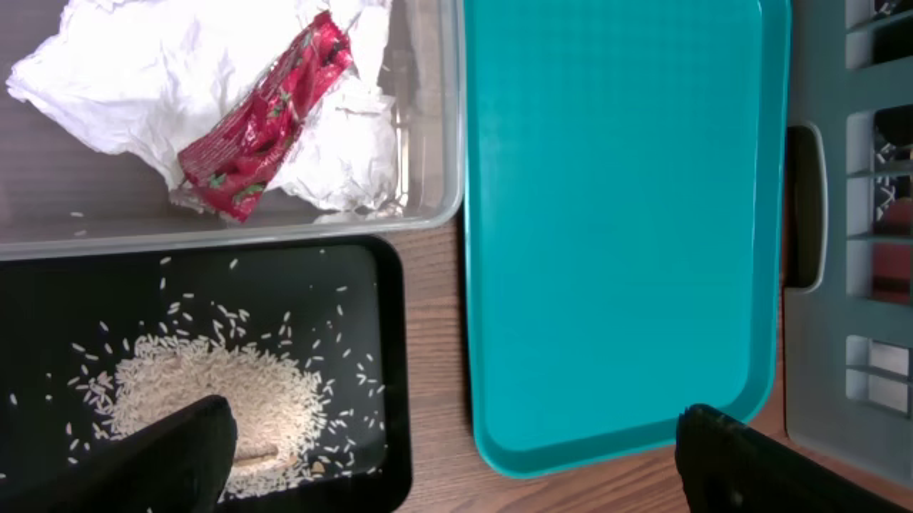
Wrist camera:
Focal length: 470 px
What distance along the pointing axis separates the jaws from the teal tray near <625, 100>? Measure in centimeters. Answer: 32.0 cm
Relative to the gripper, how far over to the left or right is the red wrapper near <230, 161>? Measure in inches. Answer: 4.6 in to the left
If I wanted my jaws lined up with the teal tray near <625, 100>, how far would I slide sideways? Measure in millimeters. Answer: 135 mm to the right
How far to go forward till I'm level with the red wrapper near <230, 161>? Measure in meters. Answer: 0.166 m
